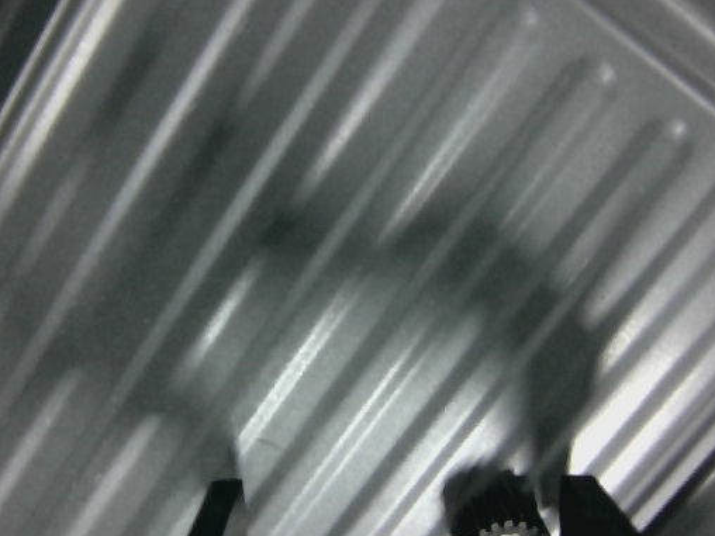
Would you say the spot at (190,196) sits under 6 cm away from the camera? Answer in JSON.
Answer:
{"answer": false}
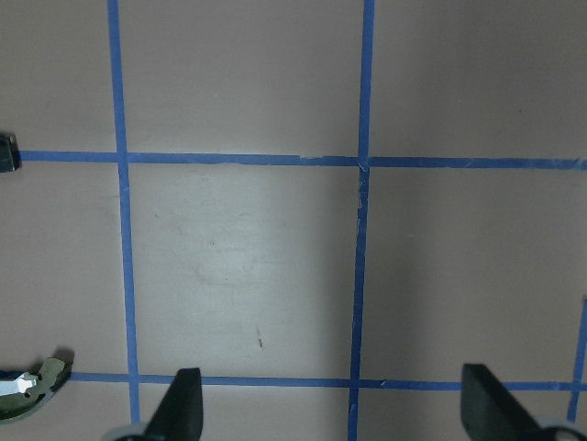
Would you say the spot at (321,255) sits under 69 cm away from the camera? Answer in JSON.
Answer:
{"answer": true}
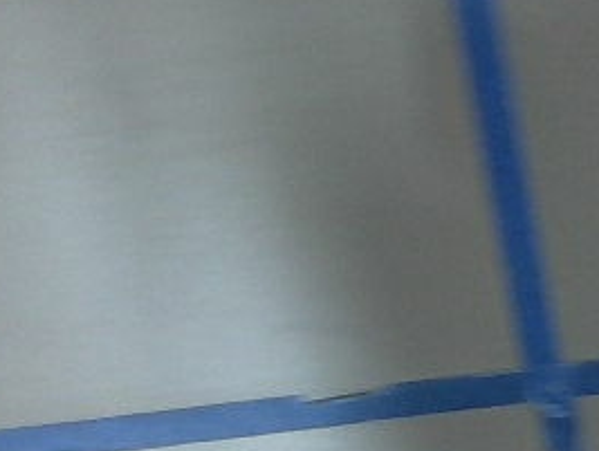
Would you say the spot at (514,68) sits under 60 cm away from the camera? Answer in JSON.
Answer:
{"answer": true}
